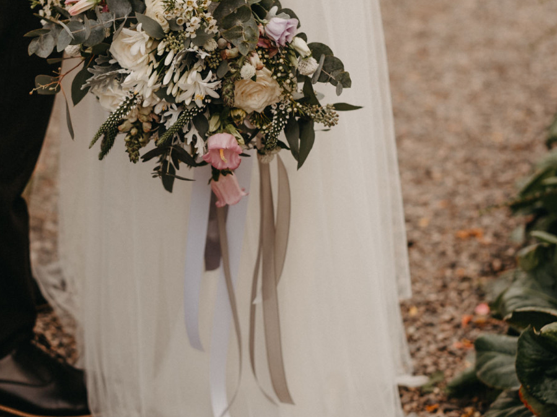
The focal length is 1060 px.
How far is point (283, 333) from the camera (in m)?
1.793
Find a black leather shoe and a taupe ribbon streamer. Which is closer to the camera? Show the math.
Black leather shoe: pixel (14, 387), depth ≈ 191.0 cm
Taupe ribbon streamer: pixel (272, 276), depth ≈ 173.5 cm
Compare the depths: 173.5 < 191.0
Closer: taupe ribbon streamer
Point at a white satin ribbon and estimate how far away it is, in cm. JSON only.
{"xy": [222, 291], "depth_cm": 175.9}
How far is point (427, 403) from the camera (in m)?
1.997
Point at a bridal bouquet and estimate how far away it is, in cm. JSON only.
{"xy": [183, 61], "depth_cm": 146.8}
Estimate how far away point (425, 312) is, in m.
2.287
